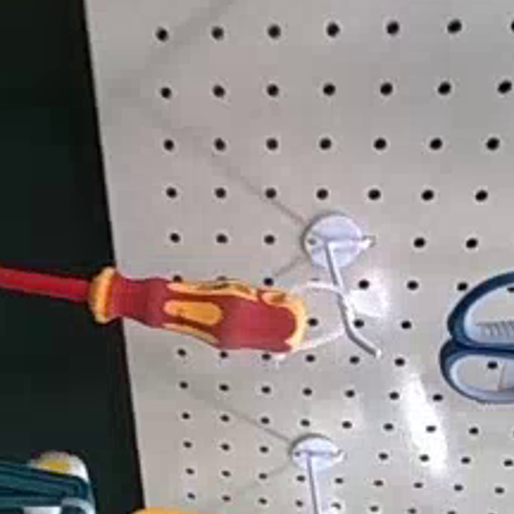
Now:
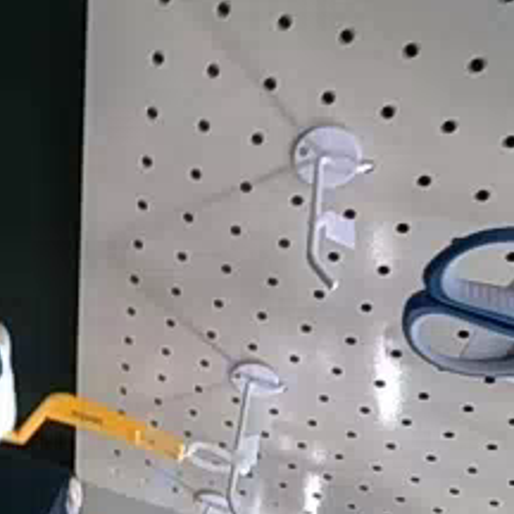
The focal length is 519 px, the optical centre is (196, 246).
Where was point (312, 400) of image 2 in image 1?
[373, 461]
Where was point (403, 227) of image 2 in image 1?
[412, 284]
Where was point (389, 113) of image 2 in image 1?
[375, 195]
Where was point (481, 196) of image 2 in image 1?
[471, 244]
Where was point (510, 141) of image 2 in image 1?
[480, 195]
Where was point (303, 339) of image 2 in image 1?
[350, 404]
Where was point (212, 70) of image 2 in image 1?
[220, 192]
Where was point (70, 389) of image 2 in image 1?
[141, 504]
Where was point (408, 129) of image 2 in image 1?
[394, 204]
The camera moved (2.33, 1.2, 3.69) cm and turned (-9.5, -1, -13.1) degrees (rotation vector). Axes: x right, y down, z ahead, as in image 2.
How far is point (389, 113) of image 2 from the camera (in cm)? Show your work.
In image 1: (375, 195)
Lens distortion: small
With the camera's turn undone = (375, 195) rotated by (9.5, 1, 13.1) degrees = (407, 151)
Shift in y = 151 − 113 = 38 px
Pixels from centre = 151 − 246 = -95 px
Depth = (focal length × move down − pixels from centre × move ahead) / shift = (519 × 1.2 − (-95) × 3.69) / 38 = (622.8 − (-350.55)) / 38 = 973.35 / 38 = 25.6 cm
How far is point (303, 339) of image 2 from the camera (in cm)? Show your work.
In image 1: (350, 404)
Lens distortion: small
With the camera's turn undone = (350, 404) rotated by (9.5, 1, 13.1) degrees = (325, 345)
Shift in x = 325 − 303 = 22 px
Pixels from centre = 325 − 196 = 129 px
Depth = (focal length × move right − pixels from centre × move ahead) / shift = (519 × 2.33 − 129 × 3.69) / 22 = (1209.27 − 476.01) / 22 = 733.26 / 22 = 33.3 cm
